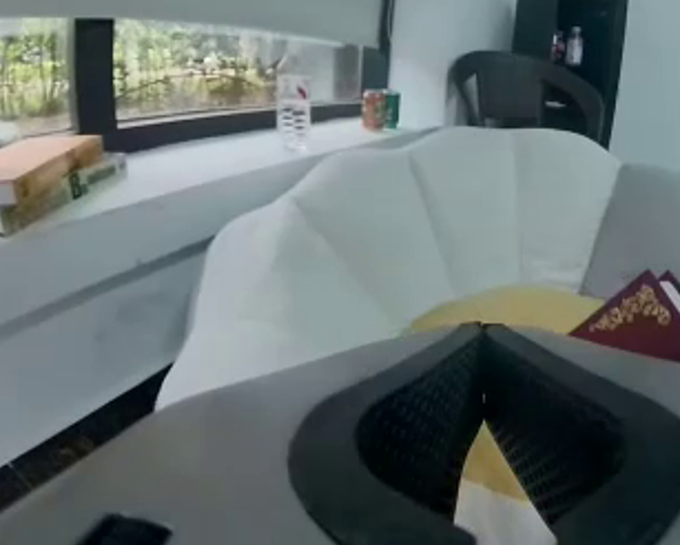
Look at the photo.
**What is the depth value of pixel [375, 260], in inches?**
About 21.2in.

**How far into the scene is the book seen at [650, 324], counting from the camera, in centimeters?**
About 13.5cm.

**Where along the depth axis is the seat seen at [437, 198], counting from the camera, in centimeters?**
About 60.4cm.

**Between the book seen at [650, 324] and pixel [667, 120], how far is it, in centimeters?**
About 203.9cm.

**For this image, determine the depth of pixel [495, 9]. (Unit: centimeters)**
About 103.4cm.

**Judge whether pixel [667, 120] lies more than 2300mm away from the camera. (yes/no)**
No.

